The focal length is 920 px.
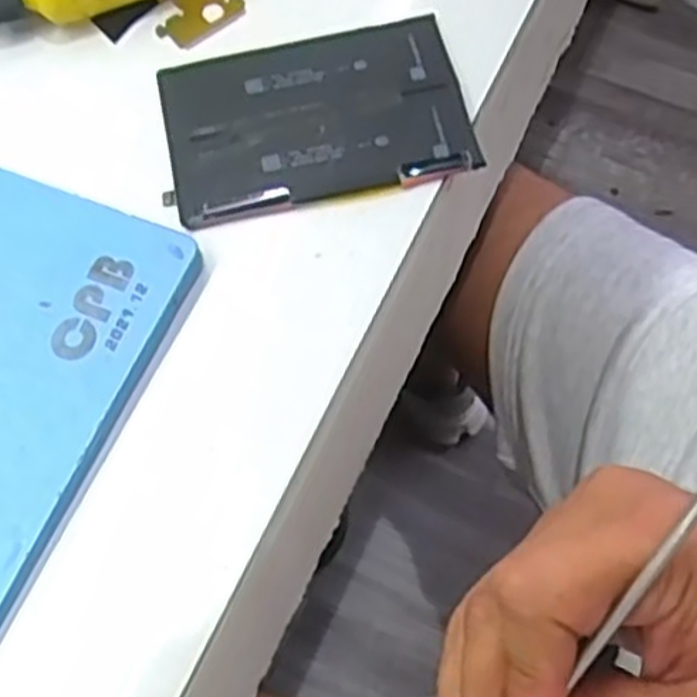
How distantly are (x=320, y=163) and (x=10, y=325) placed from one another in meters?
0.12

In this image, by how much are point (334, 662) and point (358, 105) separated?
2.589 feet

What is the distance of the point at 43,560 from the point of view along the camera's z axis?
26.6 cm

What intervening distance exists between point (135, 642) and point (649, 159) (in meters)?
1.13

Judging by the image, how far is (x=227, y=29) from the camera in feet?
1.15

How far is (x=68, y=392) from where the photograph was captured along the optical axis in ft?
0.92

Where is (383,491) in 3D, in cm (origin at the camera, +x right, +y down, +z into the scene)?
(4.1, 16.7, 106.5)

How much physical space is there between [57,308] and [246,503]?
8.8 centimetres

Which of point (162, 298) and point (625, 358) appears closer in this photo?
point (162, 298)

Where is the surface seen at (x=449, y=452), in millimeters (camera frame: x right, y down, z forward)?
(118, 121, 1075)

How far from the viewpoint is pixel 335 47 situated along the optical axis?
0.34 m

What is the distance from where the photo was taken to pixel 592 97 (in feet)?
4.22

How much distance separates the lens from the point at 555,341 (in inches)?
20.12

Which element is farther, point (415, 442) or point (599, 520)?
point (415, 442)

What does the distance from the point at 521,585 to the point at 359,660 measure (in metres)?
0.80

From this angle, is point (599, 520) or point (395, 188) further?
point (395, 188)

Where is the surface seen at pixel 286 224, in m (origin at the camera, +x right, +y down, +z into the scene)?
(-0.021, -0.042, 0.309)

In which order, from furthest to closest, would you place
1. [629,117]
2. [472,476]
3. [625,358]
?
[629,117] > [472,476] > [625,358]

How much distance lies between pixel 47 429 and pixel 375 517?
0.81m

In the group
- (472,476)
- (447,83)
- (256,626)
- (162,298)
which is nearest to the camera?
(162,298)

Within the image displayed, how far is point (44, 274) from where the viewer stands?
0.30 m

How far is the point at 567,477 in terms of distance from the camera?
522 millimetres

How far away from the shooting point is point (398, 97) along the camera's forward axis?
32.4cm
